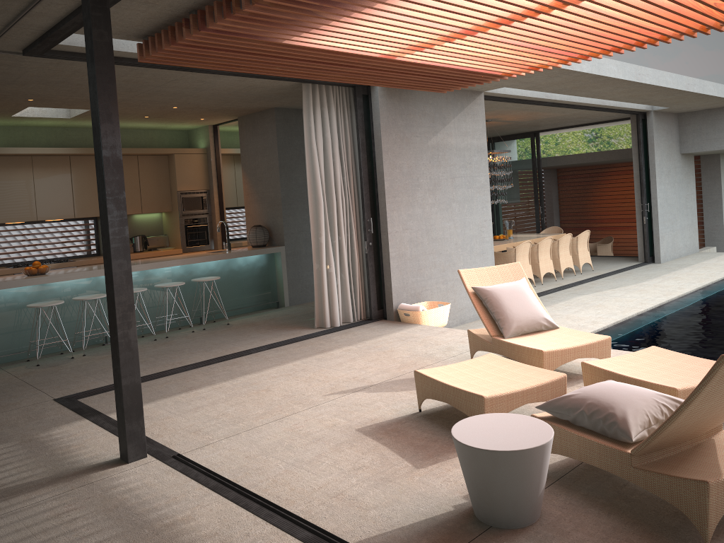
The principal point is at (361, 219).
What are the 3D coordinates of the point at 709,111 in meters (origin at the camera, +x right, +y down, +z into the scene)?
(7.66, -2.37, 13.77)

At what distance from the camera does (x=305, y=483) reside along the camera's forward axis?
11.2 feet

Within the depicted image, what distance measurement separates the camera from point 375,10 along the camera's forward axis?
168 inches

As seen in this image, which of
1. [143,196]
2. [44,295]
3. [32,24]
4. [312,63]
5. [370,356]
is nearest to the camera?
[32,24]

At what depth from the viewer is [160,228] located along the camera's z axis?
35.2 ft

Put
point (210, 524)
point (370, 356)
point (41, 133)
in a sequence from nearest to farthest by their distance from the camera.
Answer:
point (210, 524), point (370, 356), point (41, 133)

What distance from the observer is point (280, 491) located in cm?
335

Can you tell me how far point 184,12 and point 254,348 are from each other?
3590mm

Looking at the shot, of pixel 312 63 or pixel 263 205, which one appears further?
pixel 263 205

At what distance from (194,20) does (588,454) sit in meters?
3.71

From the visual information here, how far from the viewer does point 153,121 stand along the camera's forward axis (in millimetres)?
9711

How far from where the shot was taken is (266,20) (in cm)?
420

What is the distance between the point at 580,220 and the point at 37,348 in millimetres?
16314

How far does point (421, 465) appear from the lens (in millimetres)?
3545

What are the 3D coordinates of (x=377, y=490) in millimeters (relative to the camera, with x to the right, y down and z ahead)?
(80, 1425, 3283)

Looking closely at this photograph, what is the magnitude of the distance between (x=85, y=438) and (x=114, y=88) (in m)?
2.40

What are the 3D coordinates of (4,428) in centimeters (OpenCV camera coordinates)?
(-265, 156, 464)

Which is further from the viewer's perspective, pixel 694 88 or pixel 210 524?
pixel 694 88

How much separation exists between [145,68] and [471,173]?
466cm

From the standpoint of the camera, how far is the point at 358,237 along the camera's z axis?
25.8 feet

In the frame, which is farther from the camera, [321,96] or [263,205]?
[263,205]

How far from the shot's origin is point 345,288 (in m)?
7.67

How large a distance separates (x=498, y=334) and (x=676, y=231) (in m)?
10.5
